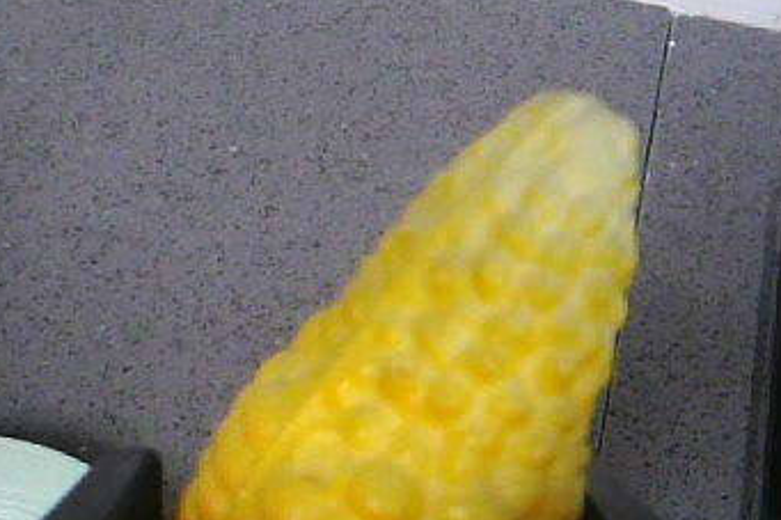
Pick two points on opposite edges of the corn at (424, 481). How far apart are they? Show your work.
True size ≈ 3.4 cm
Endpoints: (215, 436), (578, 515)
Size in pixels = √((578 - 215)² + (515 - 436)²) = 371 px
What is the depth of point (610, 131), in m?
0.110
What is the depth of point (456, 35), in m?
0.554
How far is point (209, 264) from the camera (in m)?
0.481
